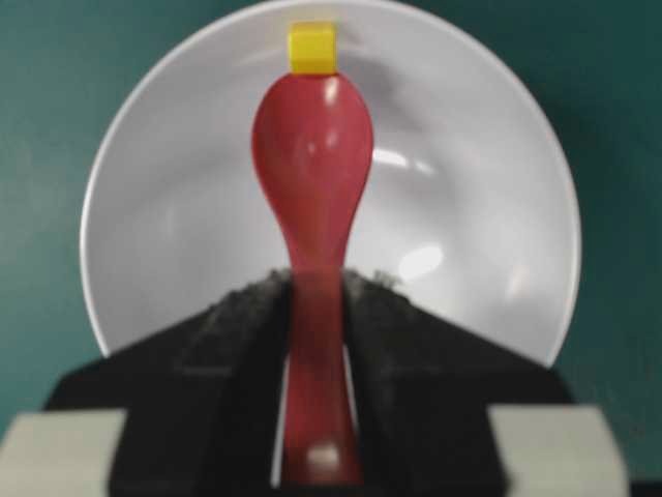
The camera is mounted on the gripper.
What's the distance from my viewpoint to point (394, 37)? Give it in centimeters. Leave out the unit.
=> 20.9
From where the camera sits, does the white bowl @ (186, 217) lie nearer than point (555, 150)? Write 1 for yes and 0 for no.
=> 0
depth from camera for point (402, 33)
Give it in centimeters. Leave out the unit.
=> 20.5
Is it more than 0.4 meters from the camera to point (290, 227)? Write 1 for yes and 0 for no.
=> 0
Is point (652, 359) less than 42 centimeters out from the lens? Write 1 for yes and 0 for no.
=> 1
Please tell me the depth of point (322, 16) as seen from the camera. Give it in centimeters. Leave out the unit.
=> 20.7
